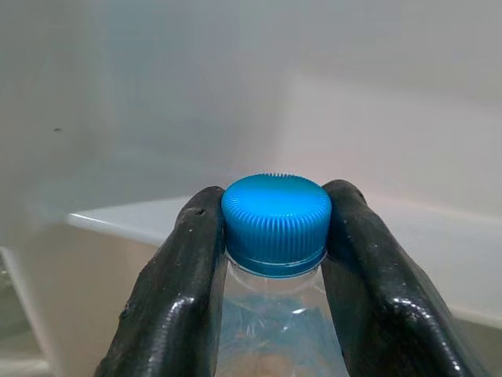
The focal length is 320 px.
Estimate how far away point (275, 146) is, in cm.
18.1
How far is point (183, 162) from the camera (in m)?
0.195
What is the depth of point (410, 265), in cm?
6.2
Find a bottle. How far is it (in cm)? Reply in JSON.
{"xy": [269, 247], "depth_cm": 7.5}
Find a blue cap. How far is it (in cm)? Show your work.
Location: (276, 214)
Opposite edges: (226, 226), (328, 226)
Span in the image = 328 - 226 = 102 px
True span ≈ 2.6 cm
Distance = focal length × true span / span in the image = 320 × 2.6 / 102 = 8.2 cm
